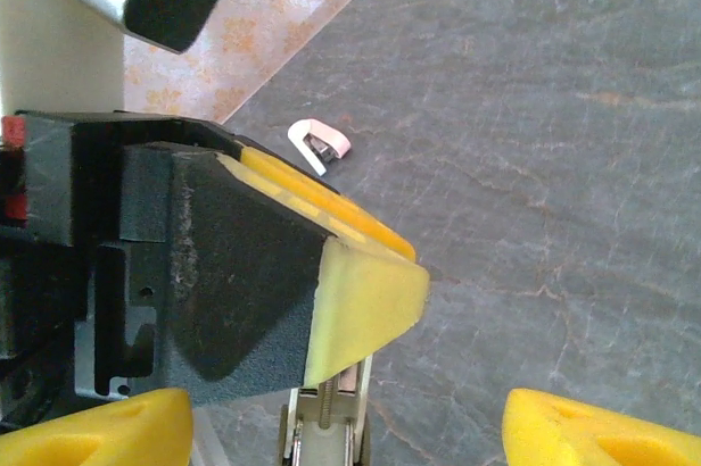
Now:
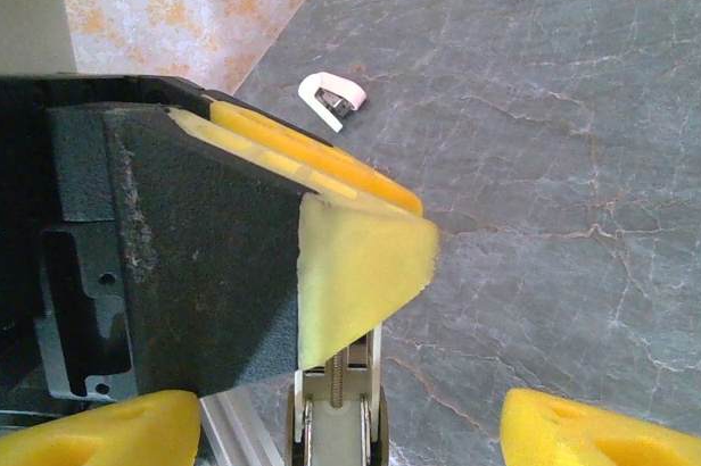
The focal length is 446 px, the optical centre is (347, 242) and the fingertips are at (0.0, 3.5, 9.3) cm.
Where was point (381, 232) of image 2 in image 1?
[384, 273]
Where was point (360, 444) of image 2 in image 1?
[343, 464]
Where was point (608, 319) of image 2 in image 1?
[549, 370]
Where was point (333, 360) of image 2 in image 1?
[326, 384]
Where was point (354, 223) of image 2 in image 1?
[364, 264]
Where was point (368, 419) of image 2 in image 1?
[352, 441]
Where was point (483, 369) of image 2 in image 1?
[437, 408]
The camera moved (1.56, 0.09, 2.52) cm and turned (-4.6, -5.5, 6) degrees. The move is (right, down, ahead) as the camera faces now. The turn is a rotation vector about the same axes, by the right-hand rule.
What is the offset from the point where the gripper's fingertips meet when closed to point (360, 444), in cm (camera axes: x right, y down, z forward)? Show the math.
In image 1: (343, 464)
Lens distortion: small
Corrected for the turn = (343, 464) rotated by (4.6, 5.5, -6) degrees = (406, 419)
Parallax in x = 406 − 360 = 46 px
Pixels from centre = 406 − 347 = 59 px
Depth = (focal length × move right − pixels from centre × move ahead) / parallax = (446 × 1.56 − 59 × 2.52) / 46 = (695.76 − 148.68) / 46 = 547.08 / 46 = 11.9 cm
Right of the camera = (x − centre x) × depth / focal length = (360 − 347) × 11.9 / 446 = 0.3 cm
Down from the camera = (y − centre y) × depth / focal length = (444 − 242) × 11.9 / 446 = 5.4 cm
Offset = (right, down, depth) − fingertips = (0.3, 5.4, 11.9) − (0.0, 3.5, 9.3) = (0.3, 1.9, 2.6) cm
Between the fingers? no
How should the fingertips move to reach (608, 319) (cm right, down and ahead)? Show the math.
In image 1: (549, 370)
Lens distortion: small
Corrected for the turn = (549, 370) rotated by (4.6, 5.5, -6) degrees = (610, 313)
Parallax in y = 313 − 319 = -6 px, too small to triangulate
Estimated depth ≈ 22.4 cm
Right of the camera ≈ 13.3 cm
Down from the camera ≈ 3.9 cm
Offset = (right, down, depth) − fingertips = (13.3, 3.9, 22.4) − (0.0, 3.5, 9.3) = (13.3, 0.4, 13.1) cm
Between the fingers? no
